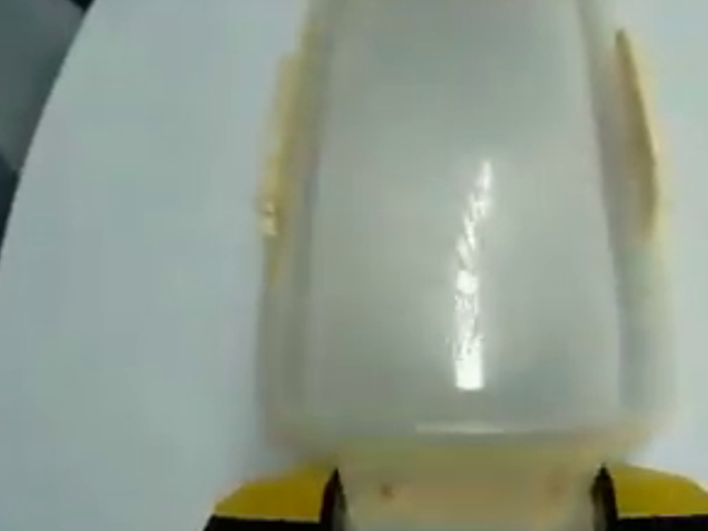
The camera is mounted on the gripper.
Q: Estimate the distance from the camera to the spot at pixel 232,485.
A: 136 millimeters.
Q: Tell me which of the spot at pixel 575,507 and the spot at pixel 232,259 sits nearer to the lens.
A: The spot at pixel 575,507.
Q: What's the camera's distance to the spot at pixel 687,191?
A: 137 millimeters.
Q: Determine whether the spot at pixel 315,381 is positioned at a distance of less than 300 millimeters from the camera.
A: Yes.
